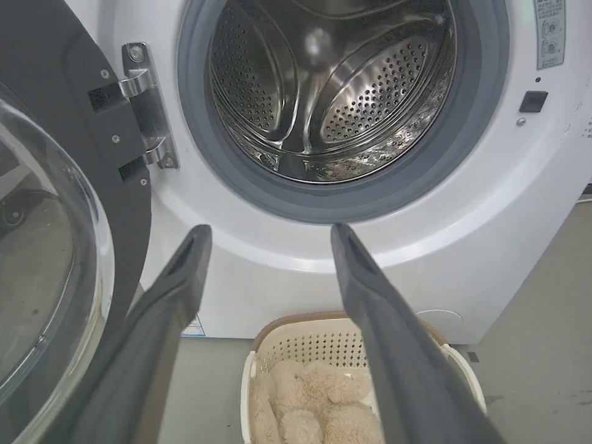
Operator: Tell me how far into the scene point (323, 393) sits, measured from the camera. Measure in mm.
Robot: 432
Operator: I'd like the distance from the camera to point (457, 234). Measure in mm.
Robot: 411
Operator: Estimate how far from the lens point (41, 251) is. Measure in mm.
Robot: 250
Operator: Give an estimate of the distance between point (528, 393) and point (323, 393). Measure in mm.
Robot: 400
Operator: Is point (349, 160) nearer than 930 millimetres to the camera or not?
Robot: yes
Operator: I'm wondering how far point (457, 234) is from point (259, 382). Measure in mm.
Robot: 337
Operator: Could you tell me how far apart point (41, 251) and point (349, 160) really are (mm)?
Robot: 382
